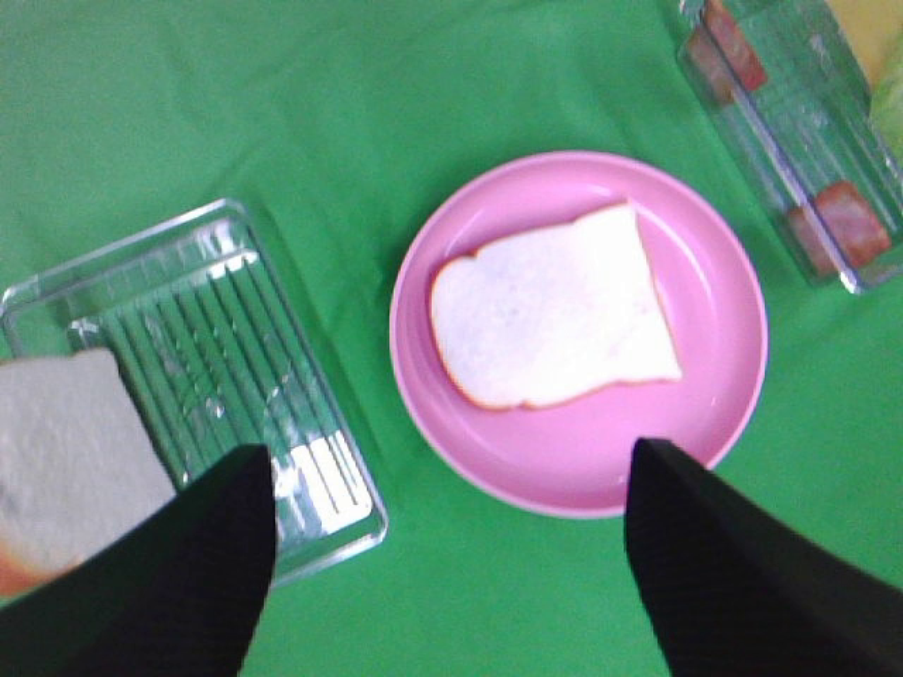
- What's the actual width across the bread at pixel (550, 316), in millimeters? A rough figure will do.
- 128 millimeters
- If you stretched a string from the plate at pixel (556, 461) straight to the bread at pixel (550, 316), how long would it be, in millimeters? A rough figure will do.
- That's roughly 84 millimeters.
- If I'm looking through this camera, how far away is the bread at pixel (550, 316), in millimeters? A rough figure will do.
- Around 393 millimeters.
